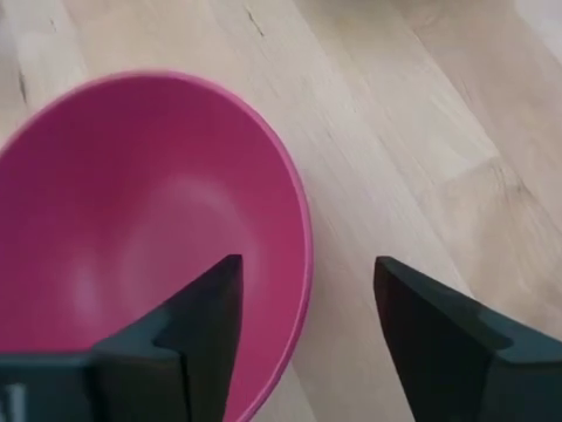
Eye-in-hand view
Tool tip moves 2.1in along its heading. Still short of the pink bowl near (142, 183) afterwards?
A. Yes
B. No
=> A
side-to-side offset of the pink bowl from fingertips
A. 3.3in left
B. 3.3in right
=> A
